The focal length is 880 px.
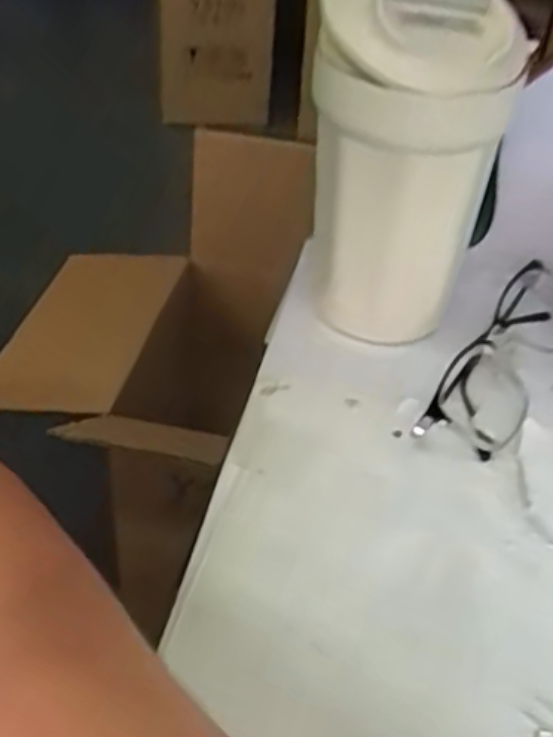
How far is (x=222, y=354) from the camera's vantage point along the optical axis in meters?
0.96

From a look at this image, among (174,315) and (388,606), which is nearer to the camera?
(388,606)

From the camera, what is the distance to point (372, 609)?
322 mm

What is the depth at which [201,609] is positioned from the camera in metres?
0.32

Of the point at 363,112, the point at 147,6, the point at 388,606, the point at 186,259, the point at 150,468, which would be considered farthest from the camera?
the point at 147,6

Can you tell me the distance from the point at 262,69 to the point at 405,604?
6.208ft

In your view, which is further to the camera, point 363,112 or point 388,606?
point 363,112

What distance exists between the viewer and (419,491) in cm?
37.2

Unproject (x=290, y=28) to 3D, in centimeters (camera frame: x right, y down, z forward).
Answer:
(2.9, -70.2, 186.5)

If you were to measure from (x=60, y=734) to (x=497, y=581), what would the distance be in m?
0.19

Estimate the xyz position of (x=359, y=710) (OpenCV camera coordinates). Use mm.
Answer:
(28, 115, 289)

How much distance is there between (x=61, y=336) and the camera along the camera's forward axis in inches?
41.27

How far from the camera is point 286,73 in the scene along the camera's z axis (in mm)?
1920

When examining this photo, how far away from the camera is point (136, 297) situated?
3.272ft

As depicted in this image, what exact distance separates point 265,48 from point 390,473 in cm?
179.8

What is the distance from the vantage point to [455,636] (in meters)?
0.32

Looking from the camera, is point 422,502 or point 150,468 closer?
point 422,502

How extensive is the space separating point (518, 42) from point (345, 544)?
0.704 ft

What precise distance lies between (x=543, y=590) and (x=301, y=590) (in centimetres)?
9.4

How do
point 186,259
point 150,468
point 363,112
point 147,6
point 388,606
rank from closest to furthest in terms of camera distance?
point 388,606 < point 363,112 < point 150,468 < point 186,259 < point 147,6

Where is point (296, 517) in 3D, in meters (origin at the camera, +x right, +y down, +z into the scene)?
(0.008, 0.061, 0.357)

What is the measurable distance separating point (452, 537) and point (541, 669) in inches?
2.57

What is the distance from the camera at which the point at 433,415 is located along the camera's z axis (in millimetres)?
374
